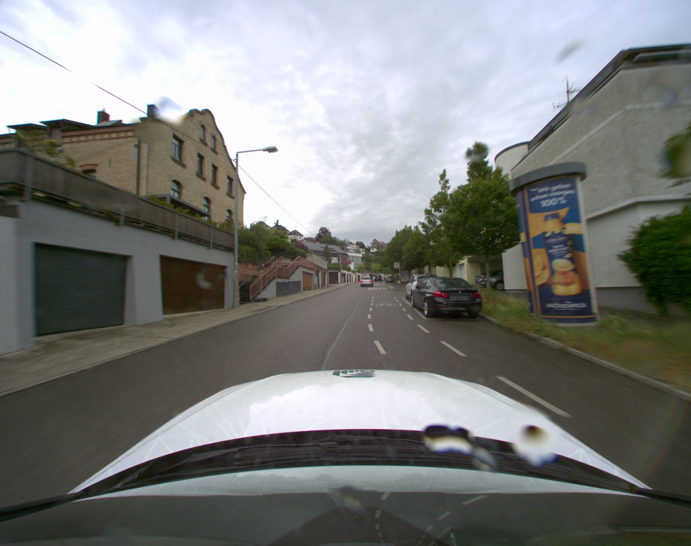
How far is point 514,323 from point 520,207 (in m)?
3.08

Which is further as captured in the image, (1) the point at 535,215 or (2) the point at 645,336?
(1) the point at 535,215

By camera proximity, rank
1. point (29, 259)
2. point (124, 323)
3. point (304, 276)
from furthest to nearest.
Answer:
1. point (304, 276)
2. point (124, 323)
3. point (29, 259)

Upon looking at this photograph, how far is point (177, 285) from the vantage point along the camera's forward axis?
422 inches

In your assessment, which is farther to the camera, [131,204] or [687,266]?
[131,204]

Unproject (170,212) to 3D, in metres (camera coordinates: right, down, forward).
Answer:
(-7.03, -2.26, 10.13)

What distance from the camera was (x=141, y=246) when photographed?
29.5 feet

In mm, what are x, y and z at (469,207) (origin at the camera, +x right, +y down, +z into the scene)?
(4669, -2469, 10103)

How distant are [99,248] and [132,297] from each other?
179 centimetres

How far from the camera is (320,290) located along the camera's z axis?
95.9ft

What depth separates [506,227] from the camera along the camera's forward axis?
10074 mm

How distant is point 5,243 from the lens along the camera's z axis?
5646 mm

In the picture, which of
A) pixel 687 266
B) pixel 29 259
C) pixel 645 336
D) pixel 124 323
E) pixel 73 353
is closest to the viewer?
pixel 645 336

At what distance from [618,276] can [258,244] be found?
2256 centimetres

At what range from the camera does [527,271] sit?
6.81 m

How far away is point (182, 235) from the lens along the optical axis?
10.8 metres

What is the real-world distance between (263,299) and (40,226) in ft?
35.2

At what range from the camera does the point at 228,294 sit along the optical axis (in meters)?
13.9

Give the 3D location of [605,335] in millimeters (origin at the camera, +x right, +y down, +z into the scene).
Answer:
(4744, 1173, 4804)

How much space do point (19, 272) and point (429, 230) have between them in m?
18.2

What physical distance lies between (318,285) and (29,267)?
26653 mm

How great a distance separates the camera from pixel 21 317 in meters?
5.76

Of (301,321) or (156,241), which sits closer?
(301,321)
